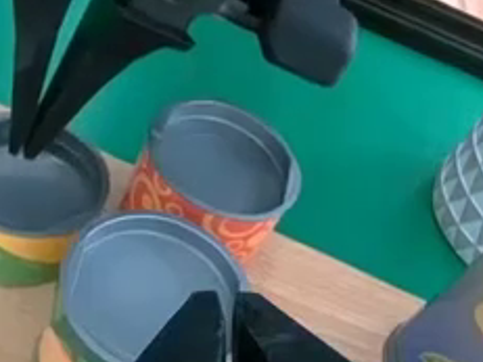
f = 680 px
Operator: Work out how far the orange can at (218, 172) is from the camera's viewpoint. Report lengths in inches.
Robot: The depth is 10.6 in.
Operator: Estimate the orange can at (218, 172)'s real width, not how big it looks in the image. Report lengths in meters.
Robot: I'd estimate 0.059 m.
